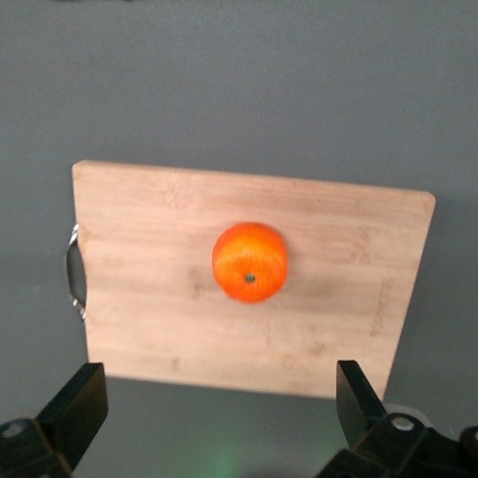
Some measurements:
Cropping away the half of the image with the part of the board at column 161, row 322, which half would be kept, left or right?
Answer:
Right
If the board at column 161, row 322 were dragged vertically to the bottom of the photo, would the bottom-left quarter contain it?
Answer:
Yes
